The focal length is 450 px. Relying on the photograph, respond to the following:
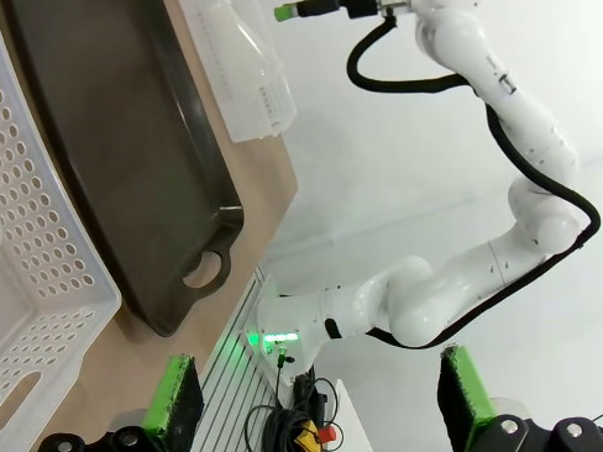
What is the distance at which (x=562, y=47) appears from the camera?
142.8cm

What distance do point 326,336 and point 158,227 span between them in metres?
0.61

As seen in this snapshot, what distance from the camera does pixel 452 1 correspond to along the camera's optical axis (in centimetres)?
61.4

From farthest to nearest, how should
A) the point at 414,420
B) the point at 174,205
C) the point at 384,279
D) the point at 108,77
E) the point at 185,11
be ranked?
the point at 414,420 → the point at 384,279 → the point at 185,11 → the point at 174,205 → the point at 108,77

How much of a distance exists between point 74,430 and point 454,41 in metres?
0.67

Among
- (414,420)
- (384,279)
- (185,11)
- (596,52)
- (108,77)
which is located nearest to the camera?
(108,77)

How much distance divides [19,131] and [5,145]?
16 mm

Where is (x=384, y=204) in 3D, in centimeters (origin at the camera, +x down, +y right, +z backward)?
(-8.9, 34.1, -181.0)

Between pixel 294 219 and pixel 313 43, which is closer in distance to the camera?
pixel 313 43

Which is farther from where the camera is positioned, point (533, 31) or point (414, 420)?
point (414, 420)

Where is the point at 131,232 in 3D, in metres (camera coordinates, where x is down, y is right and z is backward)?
(0.007, -0.166, -0.416)

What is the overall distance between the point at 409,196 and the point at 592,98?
88.4 centimetres

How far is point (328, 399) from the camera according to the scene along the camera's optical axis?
1.28 meters

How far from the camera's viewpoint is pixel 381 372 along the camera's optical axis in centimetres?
205.2

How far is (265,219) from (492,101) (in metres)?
0.43

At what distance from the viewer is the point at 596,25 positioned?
134.9 cm

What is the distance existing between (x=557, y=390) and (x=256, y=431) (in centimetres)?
199.1

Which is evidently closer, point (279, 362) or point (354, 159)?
point (279, 362)

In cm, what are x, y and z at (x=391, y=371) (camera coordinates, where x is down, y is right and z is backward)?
(69.6, 42.8, -204.2)

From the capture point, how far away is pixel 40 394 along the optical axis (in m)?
0.20

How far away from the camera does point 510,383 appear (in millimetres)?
2080

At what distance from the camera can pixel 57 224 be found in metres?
0.25

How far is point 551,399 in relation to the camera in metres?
2.11
